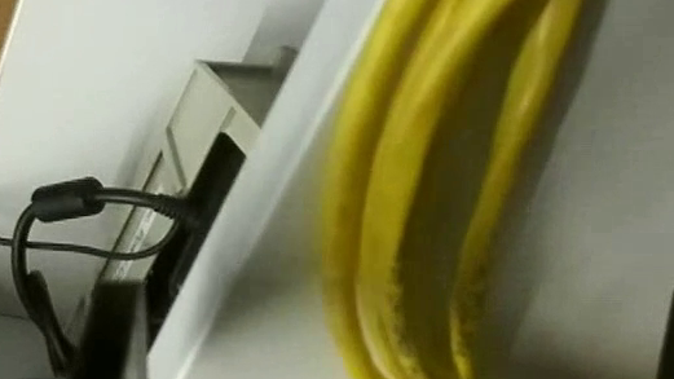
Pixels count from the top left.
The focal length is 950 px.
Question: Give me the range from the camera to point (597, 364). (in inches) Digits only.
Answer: 8.2

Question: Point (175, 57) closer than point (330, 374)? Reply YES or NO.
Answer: NO

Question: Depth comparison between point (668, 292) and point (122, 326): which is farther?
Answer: point (668, 292)

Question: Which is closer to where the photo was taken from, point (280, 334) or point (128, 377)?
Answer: point (128, 377)

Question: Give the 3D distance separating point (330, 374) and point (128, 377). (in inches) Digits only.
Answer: 3.1

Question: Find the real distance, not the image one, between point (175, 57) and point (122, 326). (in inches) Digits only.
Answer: 15.6

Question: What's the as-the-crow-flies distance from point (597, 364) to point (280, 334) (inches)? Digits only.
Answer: 2.8

